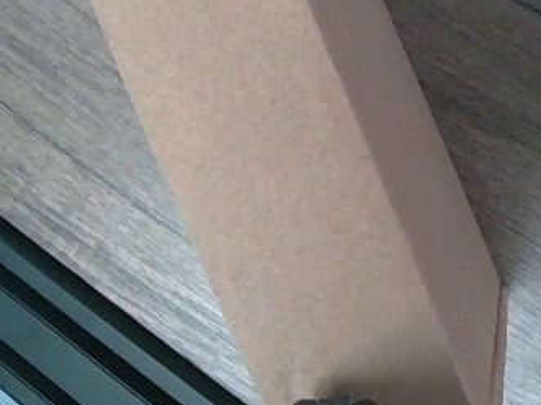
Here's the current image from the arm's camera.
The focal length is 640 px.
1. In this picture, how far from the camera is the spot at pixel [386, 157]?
10.5 cm
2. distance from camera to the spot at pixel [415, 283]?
9.6 cm
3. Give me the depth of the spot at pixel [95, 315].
27.1 cm
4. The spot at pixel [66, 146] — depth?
27.3 cm
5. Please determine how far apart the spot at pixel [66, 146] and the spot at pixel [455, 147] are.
15.9 cm
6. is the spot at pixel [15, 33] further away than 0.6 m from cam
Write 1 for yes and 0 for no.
0
